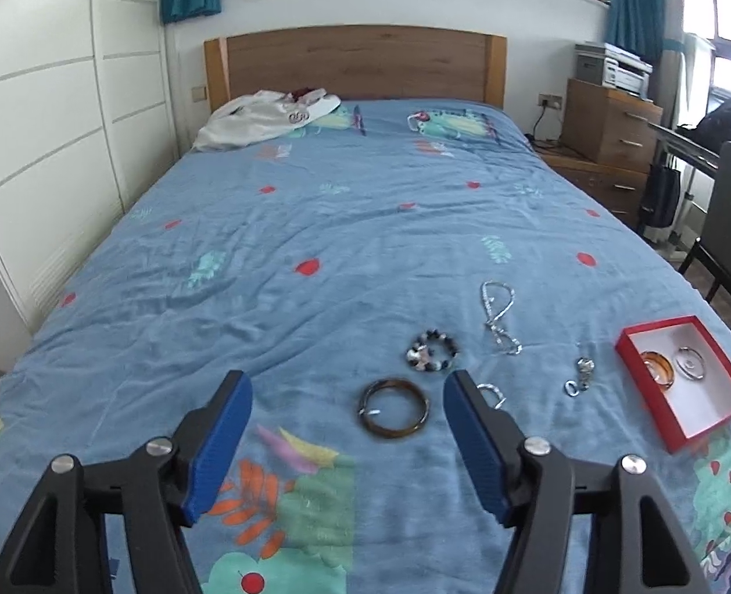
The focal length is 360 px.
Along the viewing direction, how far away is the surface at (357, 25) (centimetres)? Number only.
138.1
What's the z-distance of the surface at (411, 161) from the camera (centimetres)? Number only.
103.9
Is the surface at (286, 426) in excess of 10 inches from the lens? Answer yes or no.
Yes
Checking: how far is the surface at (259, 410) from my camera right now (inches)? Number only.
14.6
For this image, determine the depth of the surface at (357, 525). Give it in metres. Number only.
0.282
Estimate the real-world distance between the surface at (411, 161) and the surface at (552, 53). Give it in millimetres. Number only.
1423
